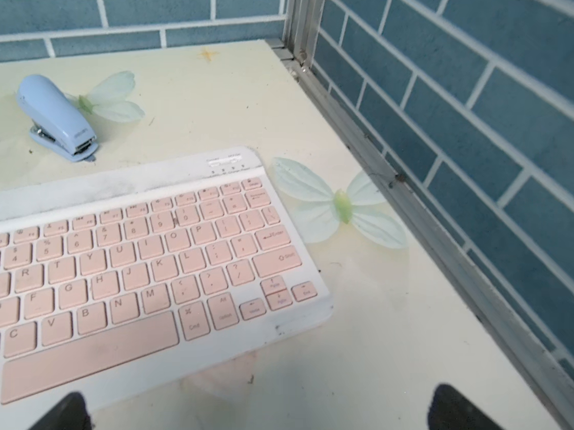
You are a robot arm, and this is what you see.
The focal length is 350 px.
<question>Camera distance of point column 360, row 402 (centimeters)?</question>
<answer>Close to 18.7 cm.</answer>
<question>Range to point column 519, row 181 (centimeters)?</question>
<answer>Close to 26.8 cm.</answer>
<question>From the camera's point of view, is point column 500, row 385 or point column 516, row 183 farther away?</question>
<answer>point column 516, row 183</answer>
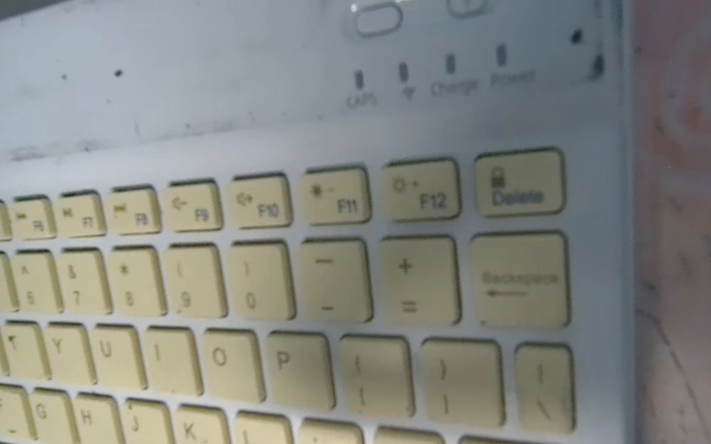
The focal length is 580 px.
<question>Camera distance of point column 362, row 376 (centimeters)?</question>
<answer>Close to 10.9 cm.</answer>
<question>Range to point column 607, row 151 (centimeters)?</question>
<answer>Close to 8.3 cm.</answer>
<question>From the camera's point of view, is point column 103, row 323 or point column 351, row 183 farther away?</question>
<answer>point column 103, row 323</answer>
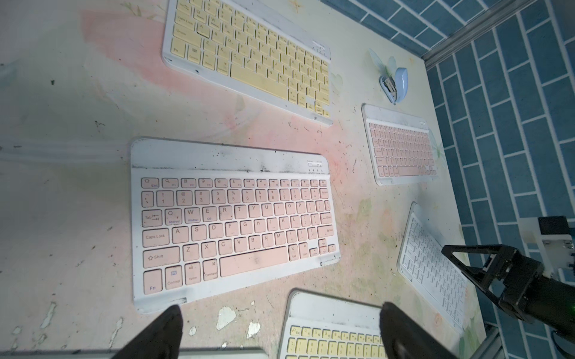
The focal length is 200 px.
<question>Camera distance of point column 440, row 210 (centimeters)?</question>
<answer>Close to 48.0 cm.</answer>
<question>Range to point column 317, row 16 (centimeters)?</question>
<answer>Close to 36.1 cm.</answer>
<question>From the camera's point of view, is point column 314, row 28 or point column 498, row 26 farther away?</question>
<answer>point column 498, row 26</answer>
